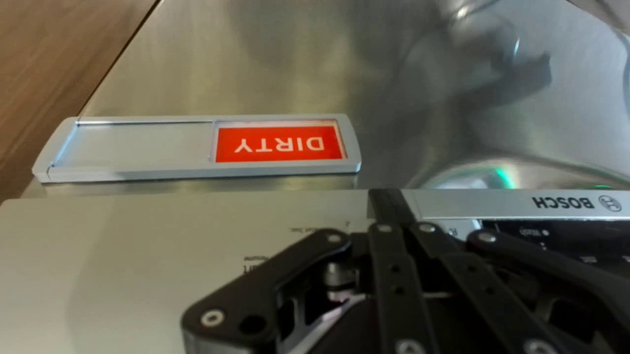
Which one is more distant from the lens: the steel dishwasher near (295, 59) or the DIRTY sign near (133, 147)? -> steel dishwasher
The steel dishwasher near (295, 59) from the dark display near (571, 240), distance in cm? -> 24.8
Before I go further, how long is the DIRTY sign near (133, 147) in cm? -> 17.8
